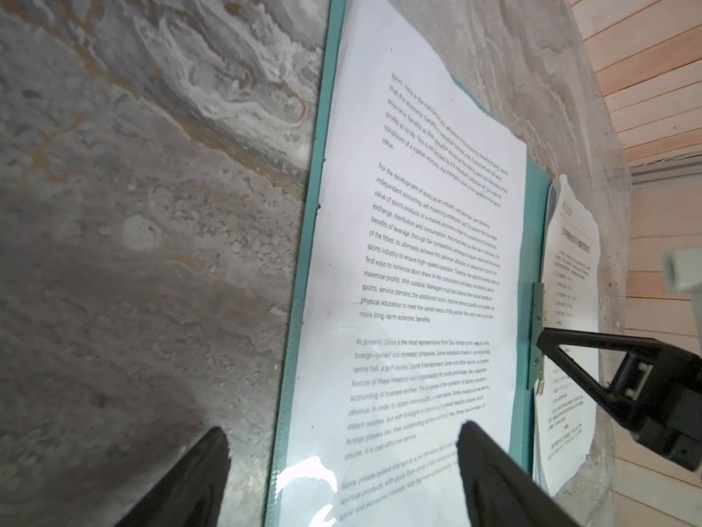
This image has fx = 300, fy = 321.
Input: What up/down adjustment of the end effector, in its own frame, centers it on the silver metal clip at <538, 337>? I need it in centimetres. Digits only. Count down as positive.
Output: 8.8
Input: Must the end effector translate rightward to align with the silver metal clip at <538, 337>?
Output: Yep
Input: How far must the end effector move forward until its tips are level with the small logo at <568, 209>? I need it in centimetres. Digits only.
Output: 27.5
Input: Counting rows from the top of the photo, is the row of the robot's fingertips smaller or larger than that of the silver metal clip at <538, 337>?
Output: Larger
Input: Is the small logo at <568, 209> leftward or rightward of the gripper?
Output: right
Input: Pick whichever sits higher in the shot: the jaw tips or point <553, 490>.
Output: The jaw tips
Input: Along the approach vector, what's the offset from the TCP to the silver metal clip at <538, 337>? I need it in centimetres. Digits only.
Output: 15.7
